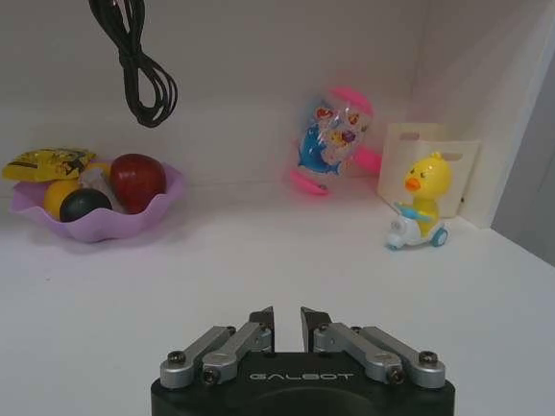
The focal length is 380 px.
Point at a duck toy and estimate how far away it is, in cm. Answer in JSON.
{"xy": [416, 226], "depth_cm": 47.4}
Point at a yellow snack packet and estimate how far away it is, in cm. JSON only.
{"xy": [42, 165], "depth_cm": 49.2}
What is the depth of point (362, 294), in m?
0.403
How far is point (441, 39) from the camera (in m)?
0.595
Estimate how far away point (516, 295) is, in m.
0.411
